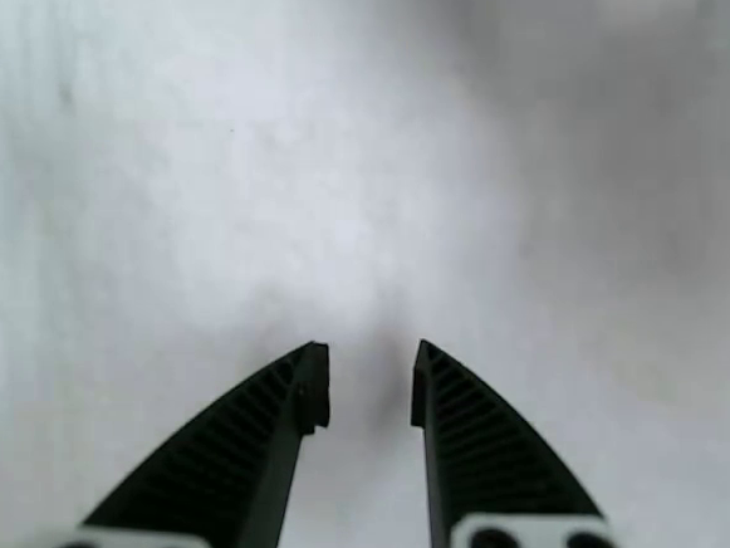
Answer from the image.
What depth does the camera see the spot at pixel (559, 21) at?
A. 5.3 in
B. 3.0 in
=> A
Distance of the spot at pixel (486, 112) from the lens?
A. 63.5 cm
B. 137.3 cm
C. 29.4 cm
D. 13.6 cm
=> D
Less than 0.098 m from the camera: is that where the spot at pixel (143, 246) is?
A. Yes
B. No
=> B
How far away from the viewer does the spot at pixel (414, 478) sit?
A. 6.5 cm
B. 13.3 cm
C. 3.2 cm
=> B
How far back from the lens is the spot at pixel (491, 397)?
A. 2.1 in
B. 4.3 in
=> B
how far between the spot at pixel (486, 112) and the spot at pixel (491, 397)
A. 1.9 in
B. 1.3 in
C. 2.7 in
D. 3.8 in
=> C
